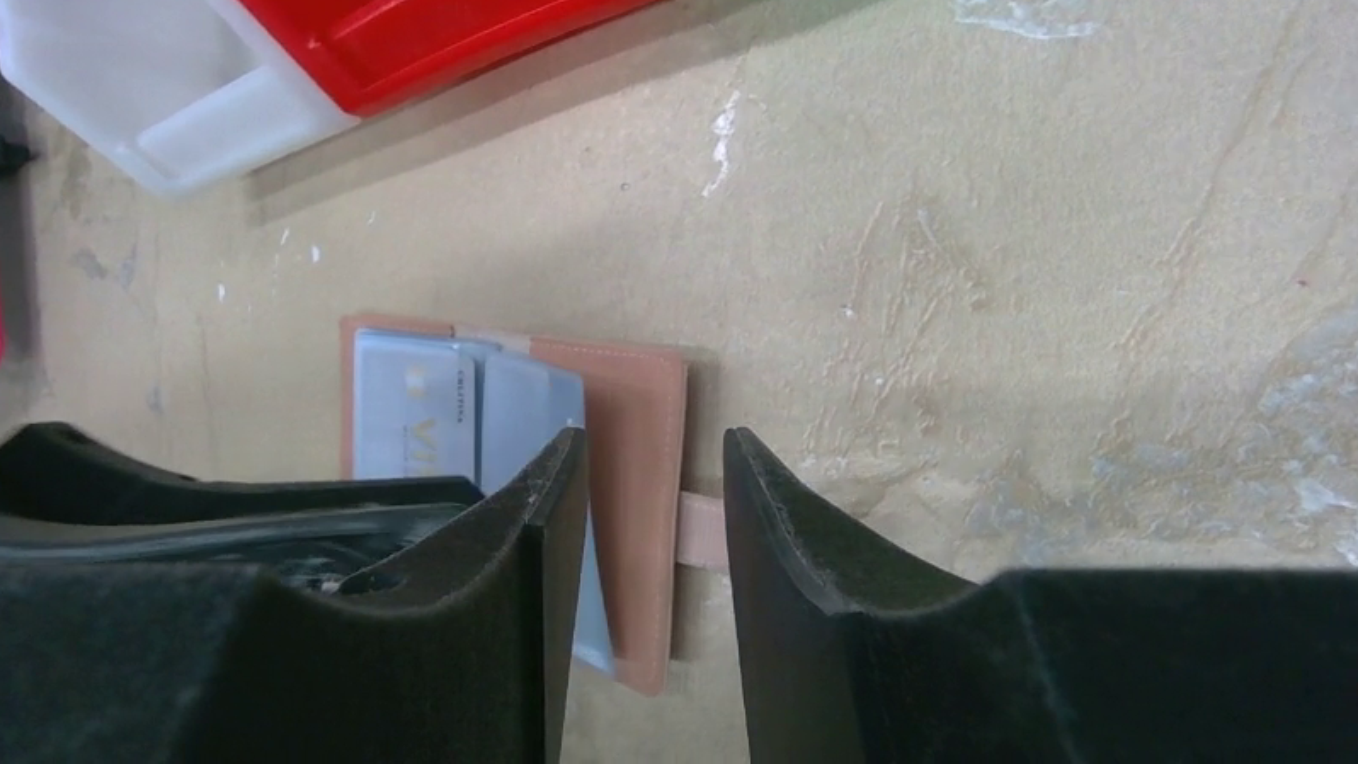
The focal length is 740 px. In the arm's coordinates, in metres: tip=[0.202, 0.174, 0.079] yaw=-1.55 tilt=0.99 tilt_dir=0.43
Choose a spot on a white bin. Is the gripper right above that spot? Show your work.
White bin: pixel (135, 48)
Spot straight below the gripper: (782, 417)
Offset right in the image ≈ -0.254 m
Offset up in the image ≈ 0.139 m
Image right, in the arm's axes = (cos(yaw), sin(yaw)) = (cos(-1.55), sin(-1.55)) = (0.021, -1.000)
Image up, in the arm's axes = (-sin(yaw), cos(yaw)) = (1.000, 0.021)
Move = offset right × image right + offset up × image up = -0.254 × (0.021, -1.000) + 0.139 × (1.000, 0.021) = (0.134, 0.257) m
Target = tip + move = (0.202, 0.174) + (0.134, 0.257) = (0.336, 0.431) m
Distance to move = √(0.134² + 0.257²) = 0.290 m
Lined up (within 0.02 m)? 0.290 ≥ 0.02, so no
